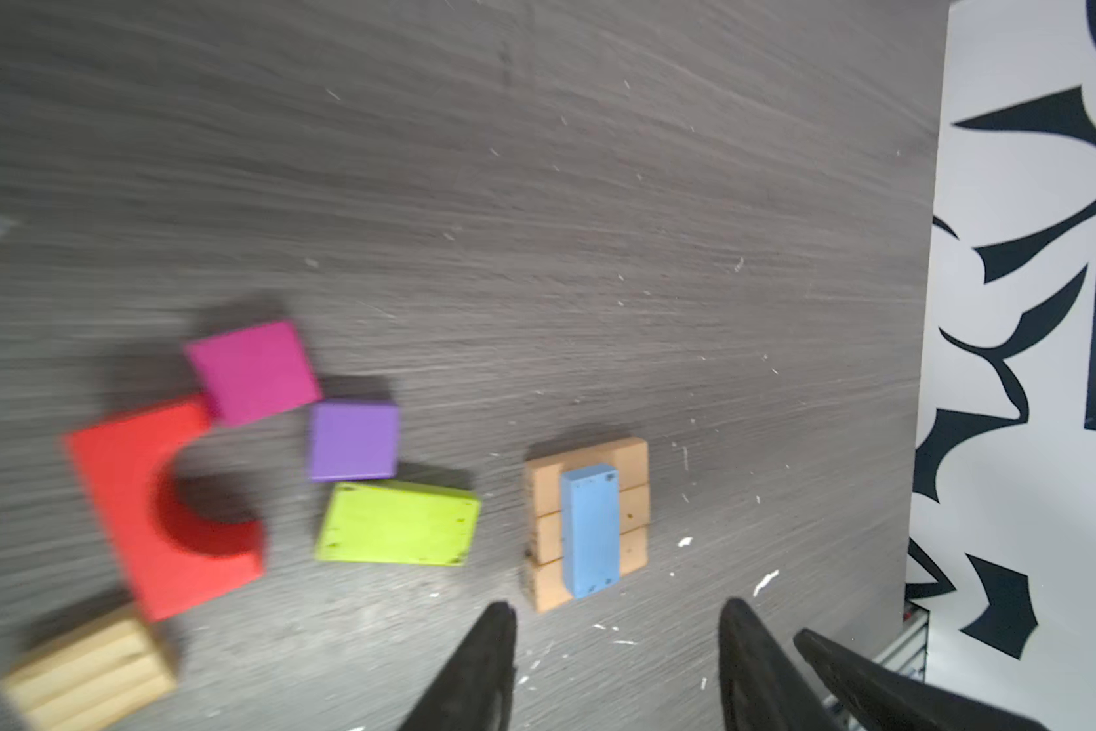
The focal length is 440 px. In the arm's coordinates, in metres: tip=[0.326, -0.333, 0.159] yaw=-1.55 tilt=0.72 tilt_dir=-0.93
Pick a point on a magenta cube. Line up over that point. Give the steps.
Magenta cube: pixel (250, 365)
Spot straight below the gripper: (433, 471)
Gap right in the image ≈ -0.065 m
Gap up in the image ≈ 0.050 m
Image right, in the arm's axes = (cos(yaw), sin(yaw)) = (cos(-1.55), sin(-1.55)) = (0.021, -1.000)
Image up, in the arm's axes = (-sin(yaw), cos(yaw)) = (1.000, 0.021)
Move = gap right × image right + gap up × image up = -0.065 × (0.021, -1.000) + 0.050 × (1.000, 0.021) = (0.049, 0.066) m
Goal = tip + move = (0.326, -0.333) + (0.049, 0.066) = (0.375, -0.267) m
Length of the move = √(0.049² + 0.066²) = 0.082 m
Lined up already (within 0.02 m)? 0.082 ≥ 0.02, so no
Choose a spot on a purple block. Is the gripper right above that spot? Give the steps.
Purple block: pixel (355, 430)
Spot straight below the gripper: (433, 471)
Gap right in the image ≈ -0.033 m
Gap up in the image ≈ 0.025 m
Image right, in the arm's axes = (cos(yaw), sin(yaw)) = (cos(-1.55), sin(-1.55)) = (0.021, -1.000)
Image up, in the arm's axes = (-sin(yaw), cos(yaw)) = (1.000, 0.021)
Move = gap right × image right + gap up × image up = -0.033 × (0.021, -1.000) + 0.025 × (1.000, 0.021) = (0.024, 0.034) m
Goal = tip + move = (0.326, -0.333) + (0.024, 0.034) = (0.350, -0.299) m
Length of the move = √(0.024² + 0.034²) = 0.042 m
Lined up (within 0.02 m)? 0.042 ≥ 0.02, so no
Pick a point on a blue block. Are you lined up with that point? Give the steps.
Blue block: pixel (591, 485)
Spot straight below the gripper: (433, 471)
Gap right in the image ≈ 0.071 m
Gap up in the image ≈ -0.012 m
Image right, in the arm's axes = (cos(yaw), sin(yaw)) = (cos(-1.55), sin(-1.55)) = (0.021, -1.000)
Image up, in the arm's axes = (-sin(yaw), cos(yaw)) = (1.000, 0.021)
Move = gap right × image right + gap up × image up = 0.071 × (0.021, -1.000) + (-0.012) × (1.000, 0.021) = (-0.011, -0.071) m
Goal = tip + move = (0.326, -0.333) + (-0.011, -0.071) = (0.315, -0.404) m
Length of the move = √((-0.011)² + (-0.071)²) = 0.072 m
Lined up (within 0.02 m)? 0.072 ≥ 0.02, so no
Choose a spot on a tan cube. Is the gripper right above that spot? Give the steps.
Tan cube: pixel (101, 670)
Spot straight below the gripper: (433, 471)
Gap right in the image ≈ -0.106 m
Gap up in the image ≈ -0.041 m
Image right, in the arm's axes = (cos(yaw), sin(yaw)) = (cos(-1.55), sin(-1.55)) = (0.021, -1.000)
Image up, in the arm's axes = (-sin(yaw), cos(yaw)) = (1.000, 0.021)
Move = gap right × image right + gap up × image up = -0.106 × (0.021, -1.000) + (-0.041) × (1.000, 0.021) = (-0.043, 0.105) m
Goal = tip + move = (0.326, -0.333) + (-0.043, 0.105) = (0.283, -0.228) m
Length of the move = √((-0.043)² + 0.105²) = 0.113 m
Lined up (within 0.02 m)? 0.113 ≥ 0.02, so no
